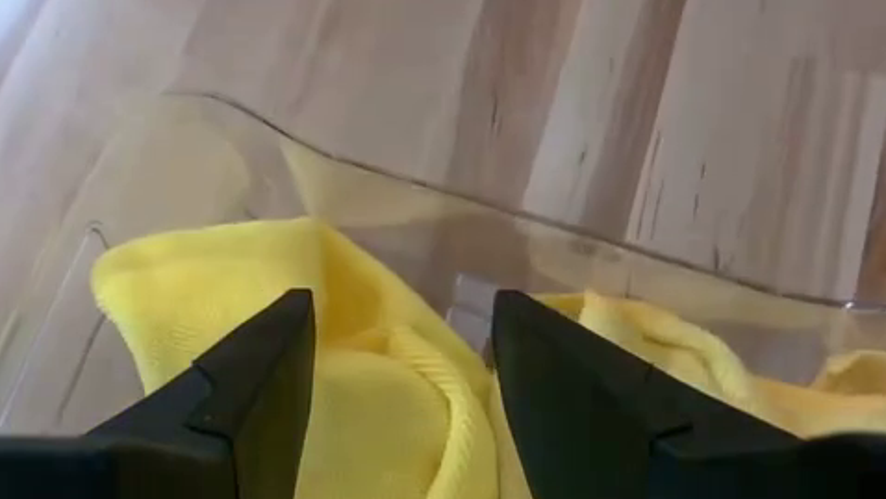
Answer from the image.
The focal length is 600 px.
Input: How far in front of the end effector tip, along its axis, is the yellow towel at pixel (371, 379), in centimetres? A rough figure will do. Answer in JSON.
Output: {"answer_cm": 6}
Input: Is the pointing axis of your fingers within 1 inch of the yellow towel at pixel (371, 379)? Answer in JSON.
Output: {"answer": false}
